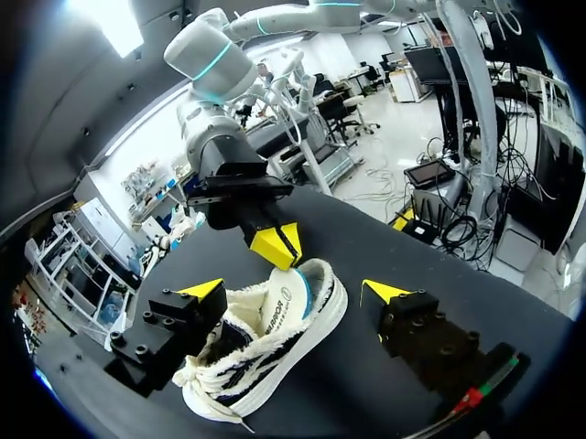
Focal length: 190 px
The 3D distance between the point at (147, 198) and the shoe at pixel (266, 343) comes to 502.3cm.
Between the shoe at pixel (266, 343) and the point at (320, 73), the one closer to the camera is the shoe at pixel (266, 343).
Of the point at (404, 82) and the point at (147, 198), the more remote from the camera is the point at (147, 198).
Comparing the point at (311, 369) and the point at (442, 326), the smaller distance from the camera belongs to the point at (442, 326).
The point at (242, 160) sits 20.5cm from the camera.
